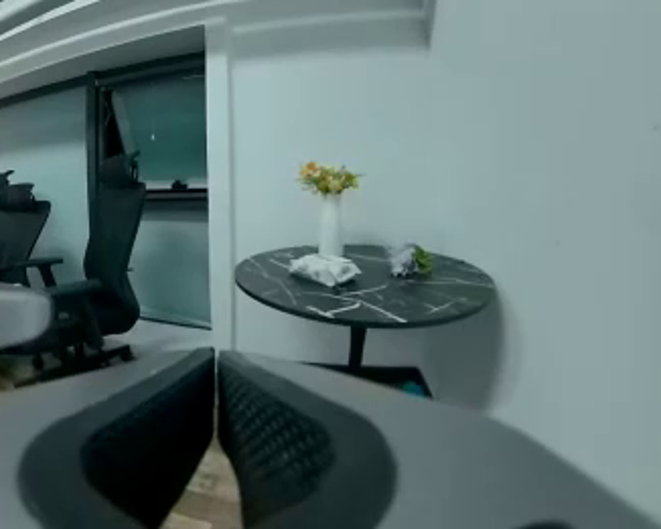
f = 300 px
What's the z-distance of pixel column 455, row 292 from the camera?
~33.3 in

What's the z-distance of pixel column 17, row 11 from the camera?
~26.3 in

What's the z-distance of pixel column 503, row 187 from the camera?
~36.0 in

What's the z-distance of pixel column 193, row 73 from the camera?
~56.9 in

What's the z-distance of pixel column 15, row 102 from the camera?
~51.4 in

